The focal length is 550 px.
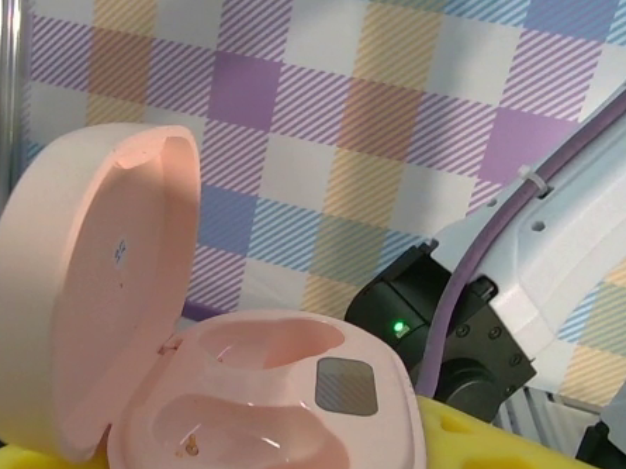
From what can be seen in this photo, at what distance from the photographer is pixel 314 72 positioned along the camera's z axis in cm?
68.6

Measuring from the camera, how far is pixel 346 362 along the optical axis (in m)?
0.085

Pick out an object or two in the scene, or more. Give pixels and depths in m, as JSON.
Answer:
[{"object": "open pink case", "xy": [260, 437], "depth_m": 0.069}]

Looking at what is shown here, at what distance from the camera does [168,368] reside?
7.9 centimetres

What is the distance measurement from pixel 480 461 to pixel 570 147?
0.248m

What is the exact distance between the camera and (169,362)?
8.1 cm

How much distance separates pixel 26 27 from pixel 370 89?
0.477 meters

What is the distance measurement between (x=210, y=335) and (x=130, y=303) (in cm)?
1.5

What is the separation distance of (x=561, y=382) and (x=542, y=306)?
0.550 metres

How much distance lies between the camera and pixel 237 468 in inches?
2.57

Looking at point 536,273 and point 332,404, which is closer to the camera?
point 332,404

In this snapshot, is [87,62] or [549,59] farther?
[87,62]

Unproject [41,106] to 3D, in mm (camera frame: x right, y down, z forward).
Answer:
(-387, -183, 753)

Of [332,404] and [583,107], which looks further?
[583,107]

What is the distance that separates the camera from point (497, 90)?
0.661 metres

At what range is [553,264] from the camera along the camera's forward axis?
26.0cm

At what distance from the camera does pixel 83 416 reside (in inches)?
2.51

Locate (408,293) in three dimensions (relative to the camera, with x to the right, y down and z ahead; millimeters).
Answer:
(47, 30, 283)
